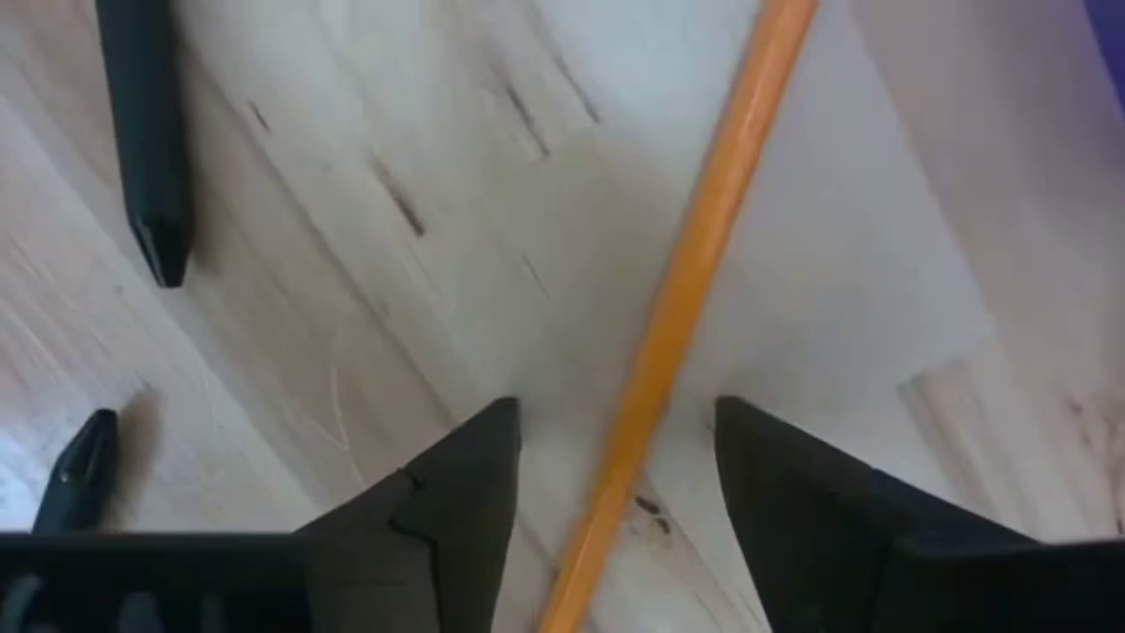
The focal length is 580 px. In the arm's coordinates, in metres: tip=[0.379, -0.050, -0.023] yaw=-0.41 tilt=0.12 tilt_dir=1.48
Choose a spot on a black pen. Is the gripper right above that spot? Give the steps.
Black pen: pixel (150, 46)
Where the gripper would land: (621, 418)
Error right in the image ≈ -0.072 m
Error up in the image ≈ 0.063 m
Image right, in the arm's axes = (cos(yaw), sin(yaw)) = (cos(-0.41), sin(-0.41)) = (0.917, -0.399)
Image up, in the arm's axes = (-sin(yaw), cos(yaw)) = (0.399, 0.917)
Move = error right × image right + error up × image up = -0.072 × (0.917, -0.399) + 0.063 × (0.399, 0.917) = (-0.041, 0.086) m
New position = tip + move = (0.379, -0.050) + (-0.041, 0.086) = (0.338, 0.036) m
Length of the move = √((-0.041)² + 0.086²) = 0.095 m
Lined up (within 0.02 m)? 0.095 ≥ 0.02, so no
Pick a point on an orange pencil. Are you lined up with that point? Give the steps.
Orange pencil: pixel (572, 582)
Where the gripper would land: (621, 418)
Error right in the image ≈ -0.009 m
Error up in the image ≈ -0.028 m
Image right, in the arm's axes = (cos(yaw), sin(yaw)) = (cos(-0.41), sin(-0.41)) = (0.917, -0.399)
Image up, in the arm's axes = (-sin(yaw), cos(yaw)) = (0.399, 0.917)
Move = error right × image right + error up × image up = -0.009 × (0.917, -0.399) + (-0.028) × (0.399, 0.917) = (-0.019, -0.022) m
New position = tip + move = (0.379, -0.050) + (-0.019, -0.022) = (0.360, -0.072) m
Length of the move = √((-0.019)² + (-0.022)²) = 0.029 m
Lined up (within 0.02 m)? 0.029 ≥ 0.02, so no
